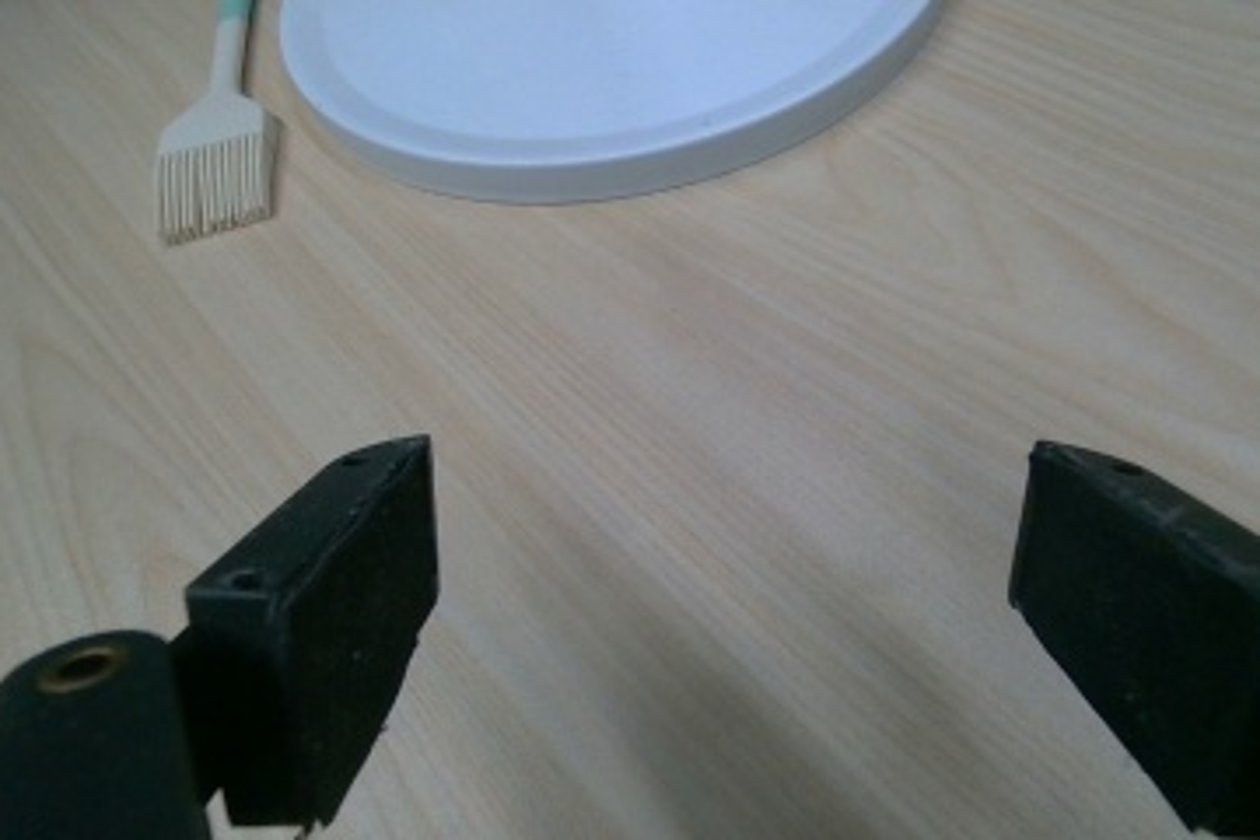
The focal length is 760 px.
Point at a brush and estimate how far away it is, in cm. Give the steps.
Pixel: (215, 148)
Endpoints: (177, 119), (278, 128)
Apparent size = √((278 - 177)² + (128 - 119)²) = 101 px
Physical size ≈ 3.0 cm
Distance = focal length · physical size / apparent size = 760 · 3.0 / 101 = 22.6 cm
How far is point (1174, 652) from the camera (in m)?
0.07
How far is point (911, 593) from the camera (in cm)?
13.0
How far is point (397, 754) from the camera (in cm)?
12.7
